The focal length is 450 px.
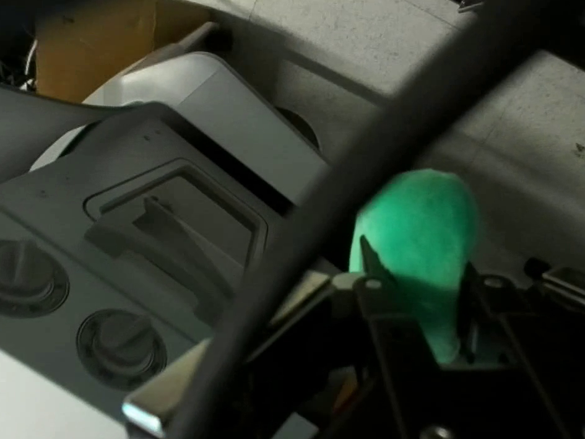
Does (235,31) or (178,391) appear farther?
(235,31)

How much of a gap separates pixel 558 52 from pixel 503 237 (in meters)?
0.46

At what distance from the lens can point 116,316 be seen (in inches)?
11.05

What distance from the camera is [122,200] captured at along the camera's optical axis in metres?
0.38

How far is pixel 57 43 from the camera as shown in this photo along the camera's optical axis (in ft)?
2.30

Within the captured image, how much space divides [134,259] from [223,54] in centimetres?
84.3

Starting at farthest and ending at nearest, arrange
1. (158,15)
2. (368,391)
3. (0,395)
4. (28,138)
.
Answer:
1. (158,15)
2. (28,138)
3. (0,395)
4. (368,391)

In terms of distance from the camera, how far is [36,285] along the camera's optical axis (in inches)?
10.39

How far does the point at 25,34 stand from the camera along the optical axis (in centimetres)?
72.7

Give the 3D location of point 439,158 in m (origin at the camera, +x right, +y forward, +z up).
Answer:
(0.361, 1.084, 0.150)

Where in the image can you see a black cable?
(333,200)

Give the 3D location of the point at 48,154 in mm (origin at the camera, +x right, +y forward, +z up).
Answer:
(-193, 380, 52)

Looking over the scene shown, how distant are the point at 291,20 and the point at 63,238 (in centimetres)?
86.0

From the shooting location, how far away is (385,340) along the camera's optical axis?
9.4 centimetres

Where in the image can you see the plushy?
[422,224]

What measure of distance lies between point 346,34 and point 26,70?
622mm

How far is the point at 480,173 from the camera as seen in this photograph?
3.565 feet

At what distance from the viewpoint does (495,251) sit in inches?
45.38

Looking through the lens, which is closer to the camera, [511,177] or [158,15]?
[158,15]
